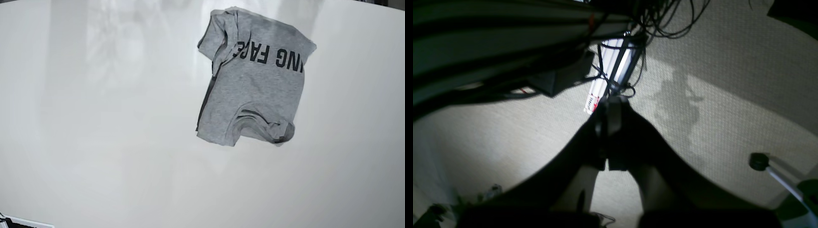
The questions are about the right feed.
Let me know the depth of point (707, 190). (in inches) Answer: The camera is 2.1 inches from point (707, 190).
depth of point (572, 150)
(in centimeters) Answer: Somewhere near 7.2 centimeters.
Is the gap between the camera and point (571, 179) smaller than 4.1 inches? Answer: Yes
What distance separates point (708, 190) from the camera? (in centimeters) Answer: Maybe 5.3 centimeters.
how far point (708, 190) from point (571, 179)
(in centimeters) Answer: 4.3 centimeters
